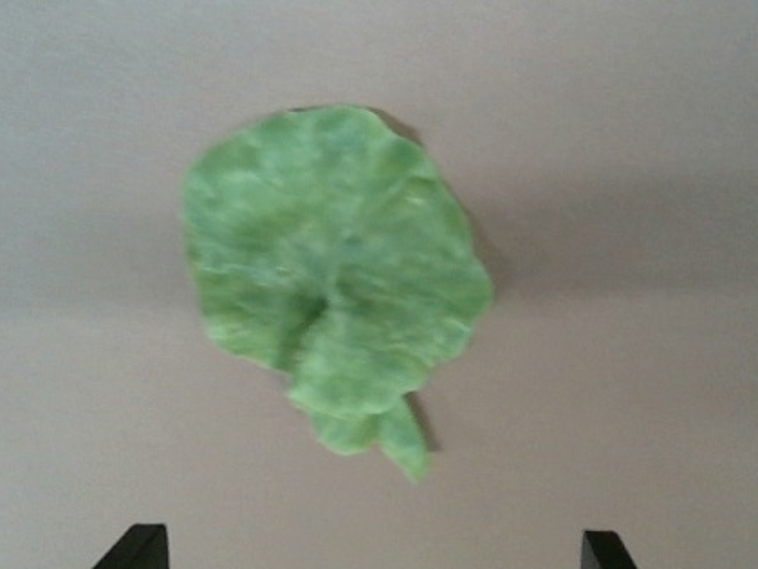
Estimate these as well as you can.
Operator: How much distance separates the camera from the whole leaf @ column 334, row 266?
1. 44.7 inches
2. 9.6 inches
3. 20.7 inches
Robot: 2
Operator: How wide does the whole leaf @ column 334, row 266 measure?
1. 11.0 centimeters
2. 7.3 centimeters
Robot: 1
